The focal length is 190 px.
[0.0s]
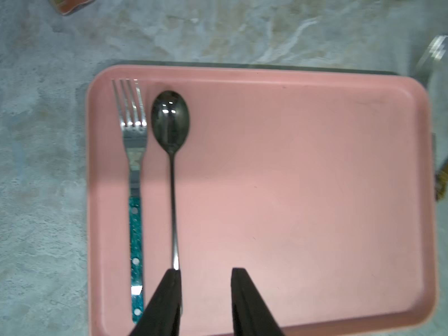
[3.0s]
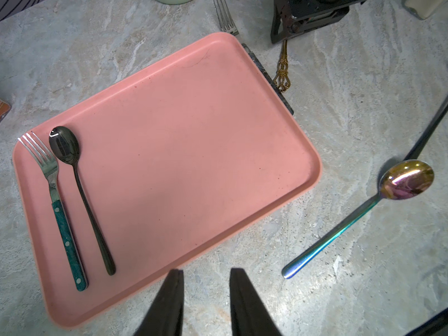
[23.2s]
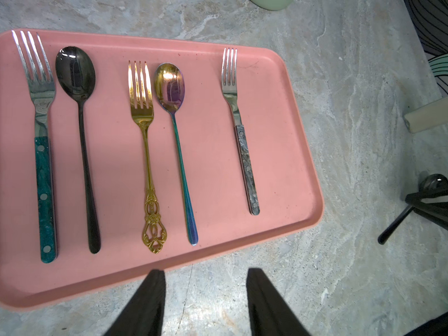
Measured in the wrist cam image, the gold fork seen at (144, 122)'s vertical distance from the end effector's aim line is 3 centimeters up.
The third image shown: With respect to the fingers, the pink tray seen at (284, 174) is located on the right.
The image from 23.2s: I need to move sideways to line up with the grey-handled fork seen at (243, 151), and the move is 5 centimeters right.
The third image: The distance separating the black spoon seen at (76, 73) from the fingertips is 24 centimeters.
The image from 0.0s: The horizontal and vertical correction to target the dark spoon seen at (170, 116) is 3 centimeters left and 5 centimeters up.
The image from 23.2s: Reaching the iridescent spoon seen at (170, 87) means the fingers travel 4 centimeters left, 7 centimeters up and 19 centimeters forward.
